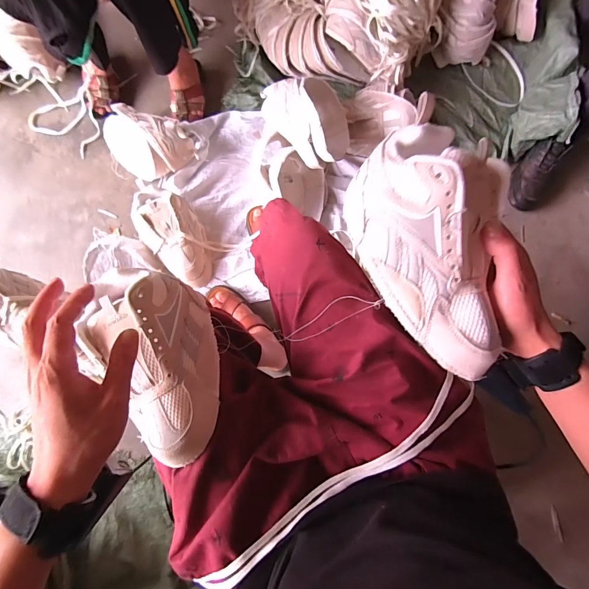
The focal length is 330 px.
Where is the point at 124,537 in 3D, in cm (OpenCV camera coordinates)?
(-38.9, 55.6, 76.1)

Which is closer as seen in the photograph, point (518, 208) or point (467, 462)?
point (467, 462)

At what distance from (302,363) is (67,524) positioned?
0.274 m

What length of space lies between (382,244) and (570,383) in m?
0.208

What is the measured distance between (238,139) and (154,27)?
0.295 m

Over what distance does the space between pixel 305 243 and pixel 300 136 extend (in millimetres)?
463

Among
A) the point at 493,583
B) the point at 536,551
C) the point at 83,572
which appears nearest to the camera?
the point at 493,583

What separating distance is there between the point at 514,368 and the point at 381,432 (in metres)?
0.157

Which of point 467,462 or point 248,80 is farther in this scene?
point 248,80

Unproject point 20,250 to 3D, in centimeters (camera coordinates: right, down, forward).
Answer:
(-72.0, -11.5, 87.4)

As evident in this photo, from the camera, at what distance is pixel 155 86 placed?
956mm

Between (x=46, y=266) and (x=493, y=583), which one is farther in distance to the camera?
(x=46, y=266)

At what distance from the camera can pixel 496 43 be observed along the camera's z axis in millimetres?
984

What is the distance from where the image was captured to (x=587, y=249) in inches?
35.90

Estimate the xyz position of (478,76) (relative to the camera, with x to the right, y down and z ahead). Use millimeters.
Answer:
(545, -645, 978)

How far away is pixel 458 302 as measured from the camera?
11.72 inches

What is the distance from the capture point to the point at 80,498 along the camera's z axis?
0.257m

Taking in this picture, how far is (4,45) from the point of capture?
904 millimetres

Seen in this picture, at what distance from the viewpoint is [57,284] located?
0.312 metres

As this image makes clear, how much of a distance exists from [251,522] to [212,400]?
14.4 centimetres

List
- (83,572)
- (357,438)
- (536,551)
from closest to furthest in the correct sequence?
(357,438), (83,572), (536,551)

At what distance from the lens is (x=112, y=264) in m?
0.814

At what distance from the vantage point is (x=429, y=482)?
373 millimetres
